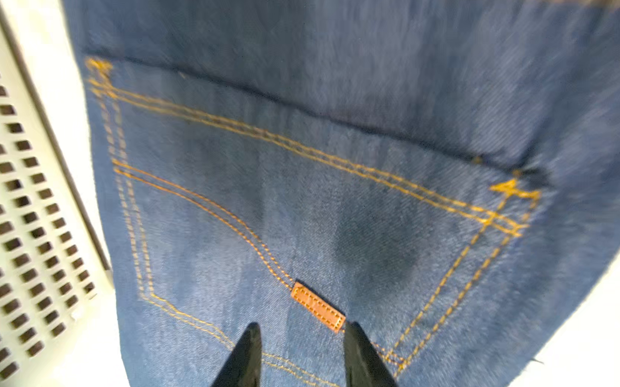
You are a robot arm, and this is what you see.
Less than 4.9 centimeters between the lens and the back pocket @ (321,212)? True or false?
False.
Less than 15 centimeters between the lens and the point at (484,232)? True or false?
True.
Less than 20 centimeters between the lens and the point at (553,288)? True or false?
True.
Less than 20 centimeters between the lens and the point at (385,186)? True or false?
True.
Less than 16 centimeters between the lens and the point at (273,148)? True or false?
True.
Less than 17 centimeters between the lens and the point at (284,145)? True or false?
True.
